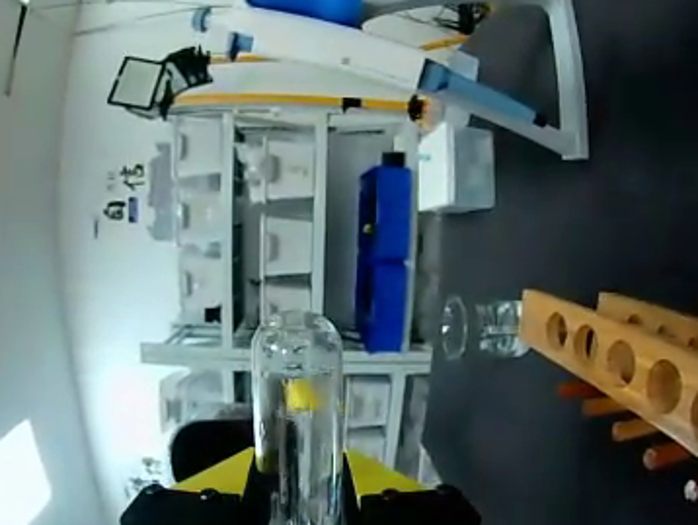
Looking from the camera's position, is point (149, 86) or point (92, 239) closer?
point (149, 86)

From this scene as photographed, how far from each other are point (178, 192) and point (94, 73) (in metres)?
1.301

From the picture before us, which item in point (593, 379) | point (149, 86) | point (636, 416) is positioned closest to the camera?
point (593, 379)

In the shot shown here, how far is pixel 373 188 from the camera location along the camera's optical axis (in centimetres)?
198.4

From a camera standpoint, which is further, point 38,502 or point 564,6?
point 38,502

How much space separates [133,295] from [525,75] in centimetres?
247.4

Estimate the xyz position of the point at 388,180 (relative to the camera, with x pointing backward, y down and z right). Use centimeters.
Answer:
(-177.3, -35.8, 17.7)

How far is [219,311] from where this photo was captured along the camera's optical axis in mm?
2038

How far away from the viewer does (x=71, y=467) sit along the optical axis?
2.150 metres

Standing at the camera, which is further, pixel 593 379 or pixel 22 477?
pixel 22 477

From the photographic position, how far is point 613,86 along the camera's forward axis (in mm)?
250

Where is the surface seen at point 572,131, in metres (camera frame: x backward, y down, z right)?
(-0.296, -0.112, 0.187)

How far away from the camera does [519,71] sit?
1.305ft

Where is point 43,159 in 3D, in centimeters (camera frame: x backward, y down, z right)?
(-199.1, -70.6, -185.6)

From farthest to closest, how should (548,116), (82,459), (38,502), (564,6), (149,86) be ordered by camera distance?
(82,459), (38,502), (149,86), (548,116), (564,6)

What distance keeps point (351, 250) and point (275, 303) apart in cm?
67.0

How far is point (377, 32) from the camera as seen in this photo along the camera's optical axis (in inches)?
87.14

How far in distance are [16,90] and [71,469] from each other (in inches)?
100.25

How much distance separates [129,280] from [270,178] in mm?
1227

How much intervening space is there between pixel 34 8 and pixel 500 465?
9.644ft

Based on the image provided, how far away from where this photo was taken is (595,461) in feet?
0.840

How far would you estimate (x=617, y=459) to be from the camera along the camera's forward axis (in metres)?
0.231

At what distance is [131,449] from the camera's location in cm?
241.0
